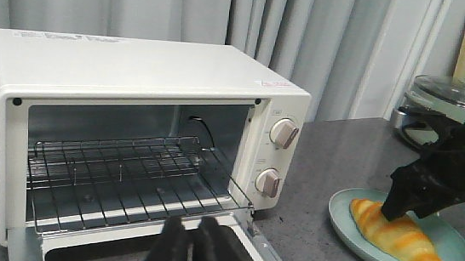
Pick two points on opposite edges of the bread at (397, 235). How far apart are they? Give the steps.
True span ~ 6.1 cm
Edge pixels: (388, 252), (409, 216)
Span in pixels = sqrt((409 - 388)**2 + (252 - 216)**2) = 42 px
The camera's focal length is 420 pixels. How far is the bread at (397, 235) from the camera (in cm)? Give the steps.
Depth = focal length * true span / span in pixels = 420 * 6.1 / 42 = 61.0 cm
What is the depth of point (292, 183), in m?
0.698
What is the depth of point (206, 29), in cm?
77.2
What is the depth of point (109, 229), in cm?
47.0
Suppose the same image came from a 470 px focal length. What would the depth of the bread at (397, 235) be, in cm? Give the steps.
Depth = focal length * true span / span in pixels = 470 * 6.1 / 42 = 68.3 cm
